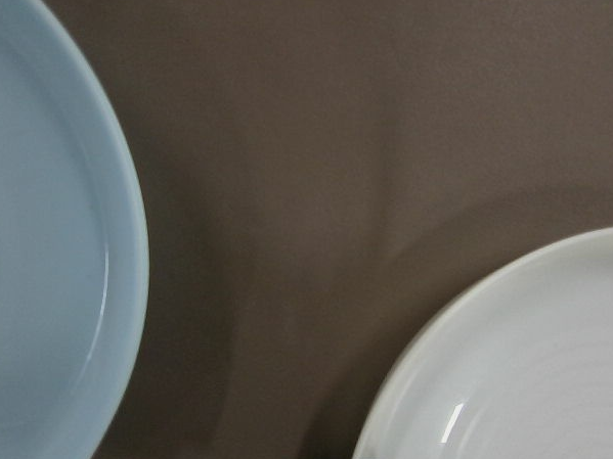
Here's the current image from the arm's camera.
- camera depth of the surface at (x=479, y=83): 152 mm.
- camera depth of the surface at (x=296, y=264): 148 mm.
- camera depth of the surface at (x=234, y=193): 145 mm.
